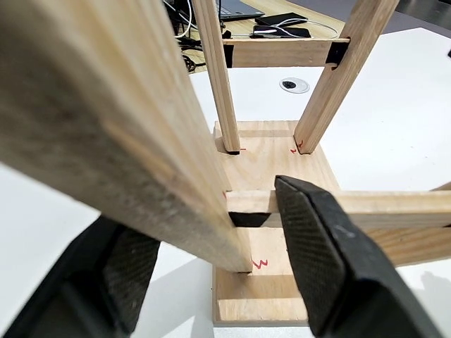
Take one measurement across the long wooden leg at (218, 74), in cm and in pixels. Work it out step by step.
Physical span ≈ 1.6 cm
Edges: (209, 77), (227, 73)
Span in the image = √((227 − 209)² + (77 − 73)²) = 18 px
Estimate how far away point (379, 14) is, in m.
0.156
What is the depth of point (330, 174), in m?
0.238
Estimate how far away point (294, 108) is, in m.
0.381
